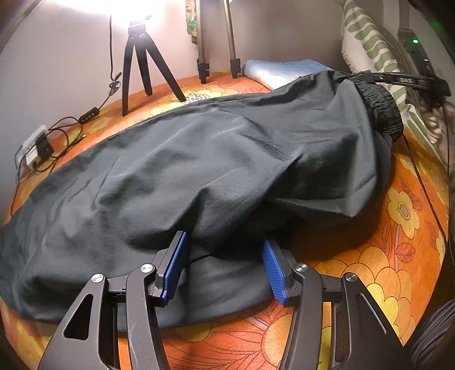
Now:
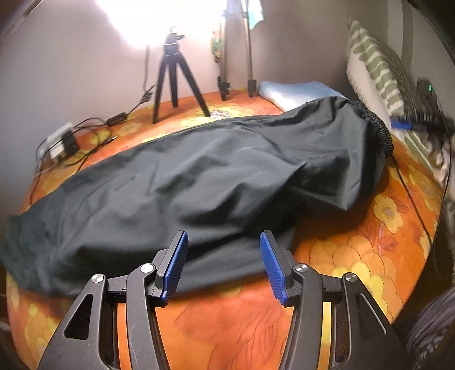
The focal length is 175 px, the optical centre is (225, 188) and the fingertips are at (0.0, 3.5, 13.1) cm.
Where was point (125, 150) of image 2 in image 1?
[87, 149]
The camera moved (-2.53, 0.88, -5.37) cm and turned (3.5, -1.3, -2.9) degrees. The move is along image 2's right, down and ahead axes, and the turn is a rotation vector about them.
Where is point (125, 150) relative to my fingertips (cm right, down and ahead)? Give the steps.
Match in image 1: (87, 149)
Lens distortion: too large to triangulate
Depth ≈ 25.1 cm
Right of the camera ≈ -16.5 cm
Down from the camera ≈ -6.2 cm
From the fingertips = (right, down, depth) - fingertips = (-16.5, -6.2, 25.1) - (0.0, 3.5, 13.1) = (-16.5, -9.7, 12.0) cm
Between the fingers? no
